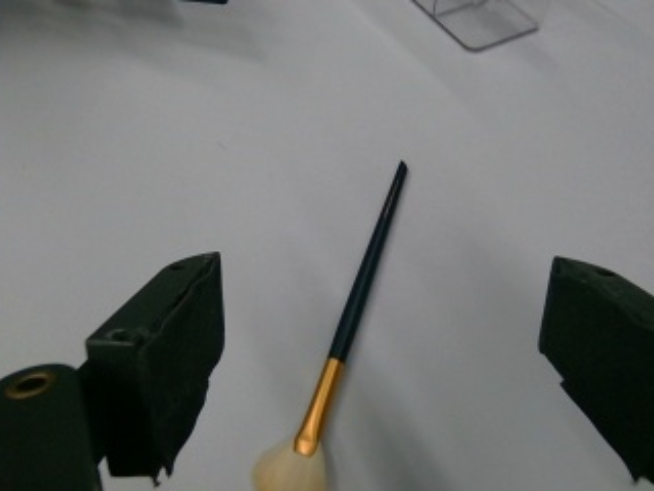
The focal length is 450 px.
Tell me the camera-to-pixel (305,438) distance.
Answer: 160 millimeters
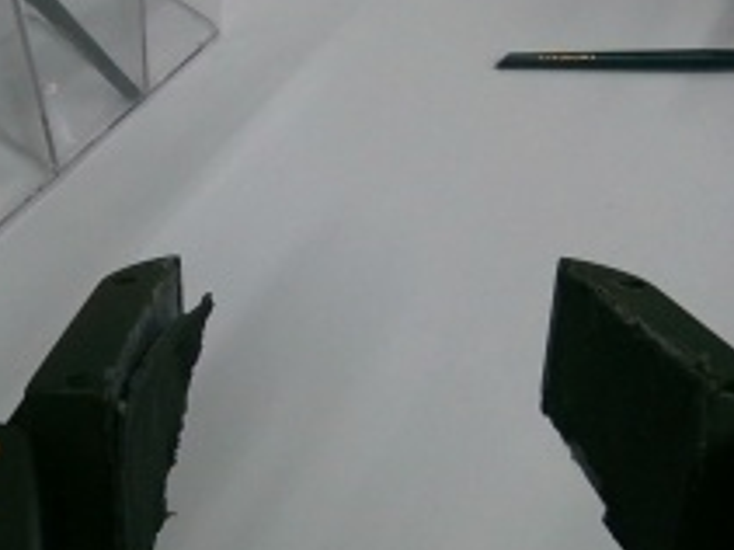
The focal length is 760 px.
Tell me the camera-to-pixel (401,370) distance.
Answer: 225 millimeters
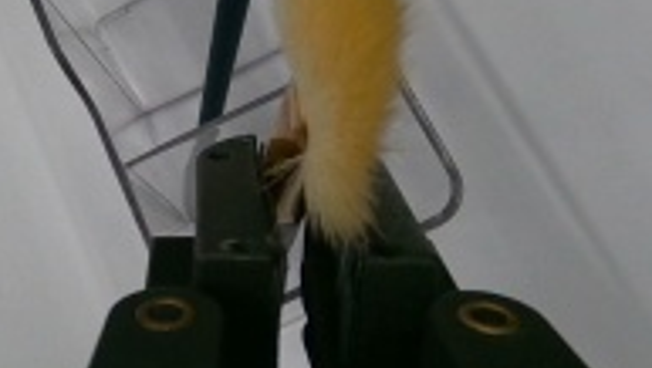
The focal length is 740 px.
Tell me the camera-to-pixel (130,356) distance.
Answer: 66 millimeters
